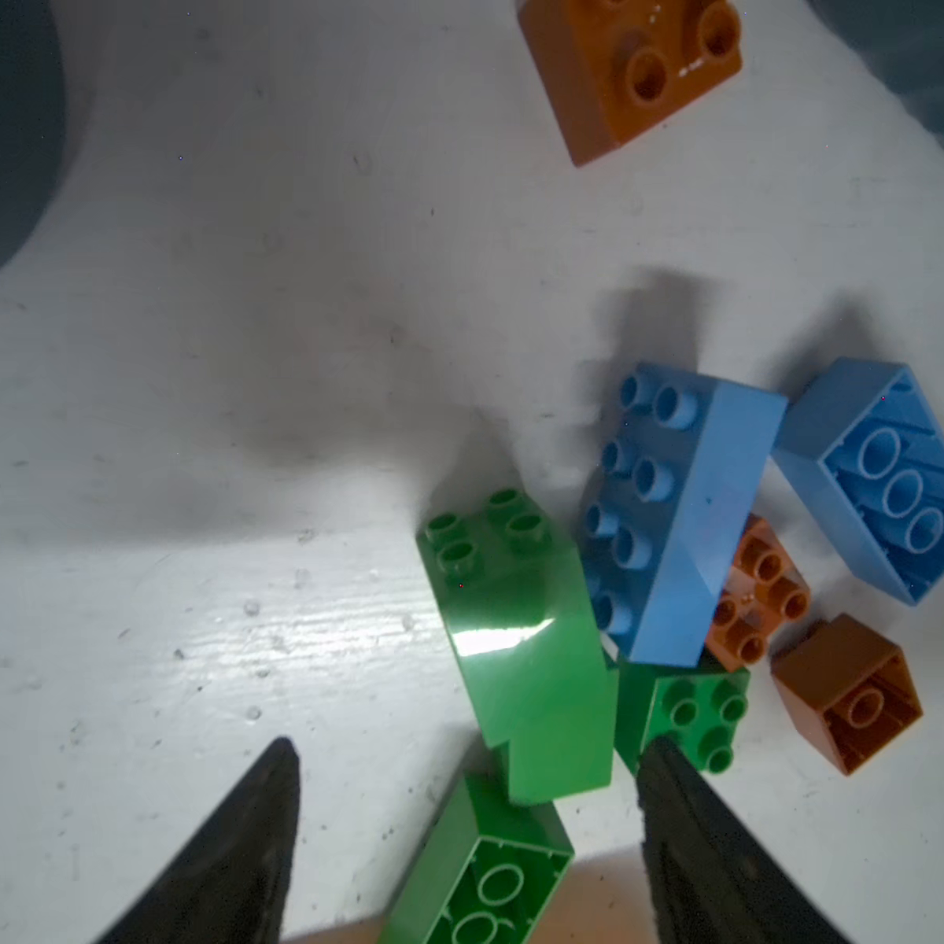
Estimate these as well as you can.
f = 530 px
### After mirroring the image top-to-bottom, which would appear higher, the green brick at (493, 860) or the brown lego at (844, 683)?
the green brick

### If the gripper ignored the item closer to the image's top edge, which of the brown lego at (844, 683) or the green brick at (493, 860) would it pick?
the green brick

### In Hebrew reading order, which of the green brick at (493, 860) or the brown lego at (844, 683) would be read last?
the green brick

